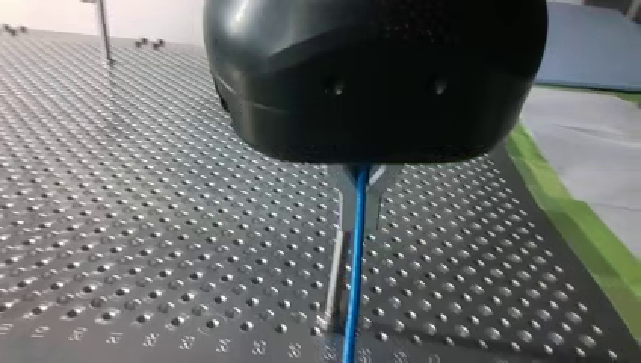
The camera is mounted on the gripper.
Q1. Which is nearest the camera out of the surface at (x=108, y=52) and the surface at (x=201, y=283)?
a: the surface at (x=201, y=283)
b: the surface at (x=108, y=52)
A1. a

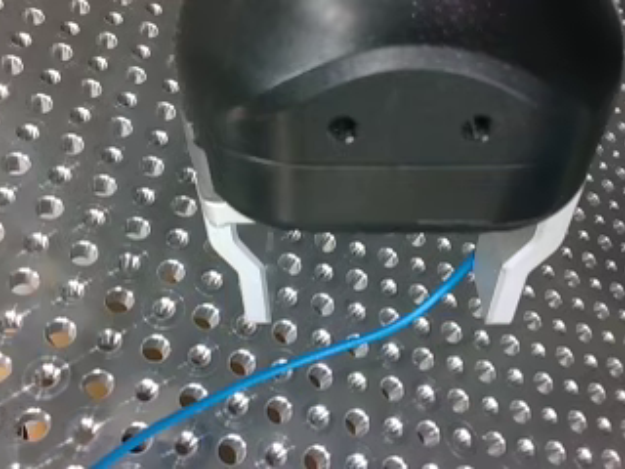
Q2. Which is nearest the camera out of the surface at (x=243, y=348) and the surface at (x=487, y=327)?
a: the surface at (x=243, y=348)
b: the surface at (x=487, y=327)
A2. a

